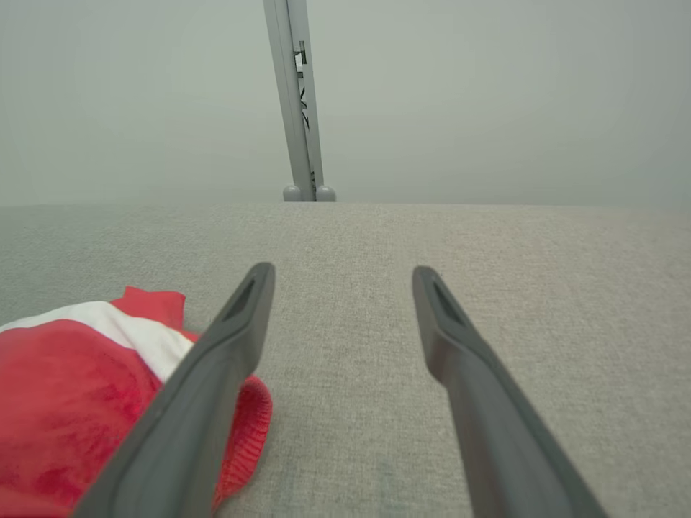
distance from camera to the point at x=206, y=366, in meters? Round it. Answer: 0.07 meters
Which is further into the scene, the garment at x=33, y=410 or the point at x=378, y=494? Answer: the point at x=378, y=494
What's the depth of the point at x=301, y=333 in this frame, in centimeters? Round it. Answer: 24 centimeters
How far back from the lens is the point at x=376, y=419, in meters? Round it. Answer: 0.19 meters
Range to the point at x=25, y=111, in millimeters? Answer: 702 millimeters
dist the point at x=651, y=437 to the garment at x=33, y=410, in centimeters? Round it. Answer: 28 centimeters
